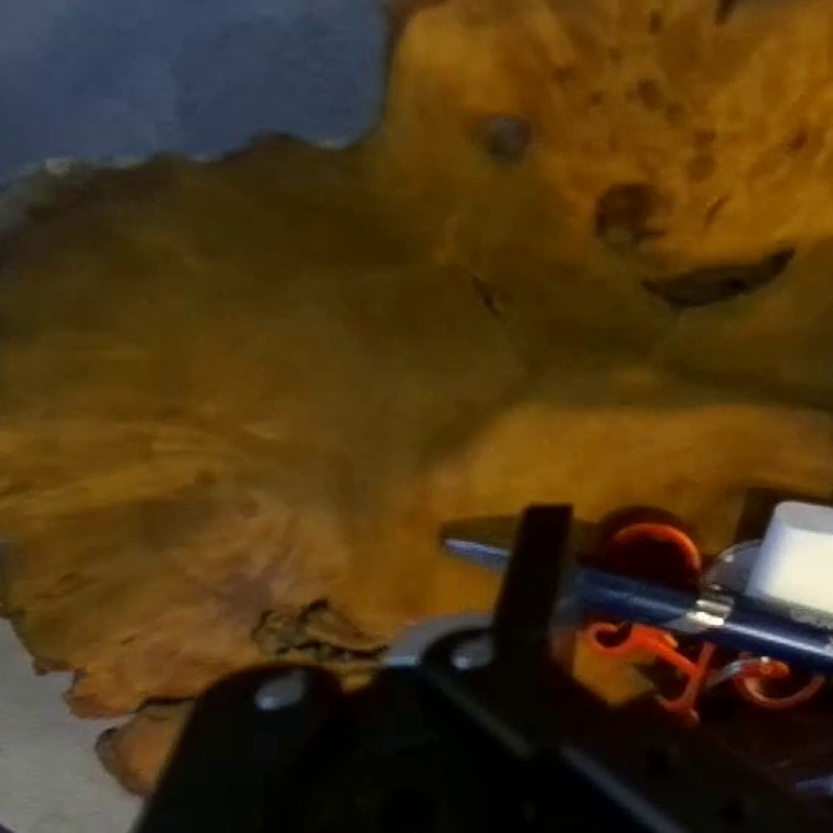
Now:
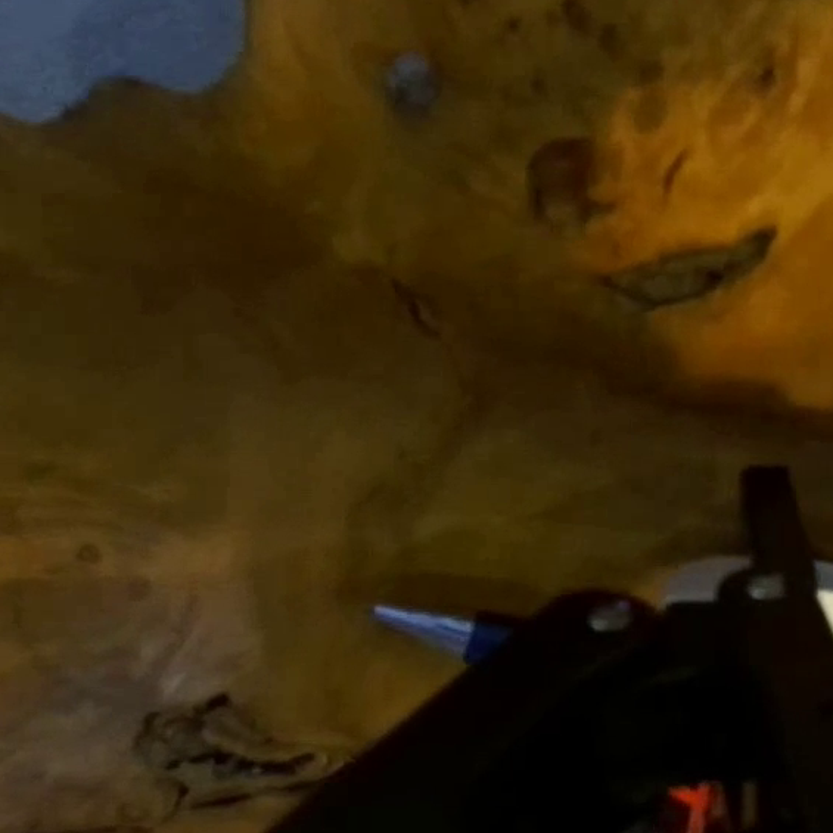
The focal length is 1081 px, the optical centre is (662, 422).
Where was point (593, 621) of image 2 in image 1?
on the gripper
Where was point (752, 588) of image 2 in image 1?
on the gripper
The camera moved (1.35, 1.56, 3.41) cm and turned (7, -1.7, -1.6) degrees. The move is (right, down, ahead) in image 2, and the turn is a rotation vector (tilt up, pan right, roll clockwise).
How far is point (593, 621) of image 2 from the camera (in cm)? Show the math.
Same point in image 1: it moves with the camera, so can't triangulate
Depth by eye ≈ 11.8 cm
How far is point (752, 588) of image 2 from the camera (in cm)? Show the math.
Same point in image 1: it moves with the camera, so can't triangulate
Depth by eye ≈ 12.6 cm
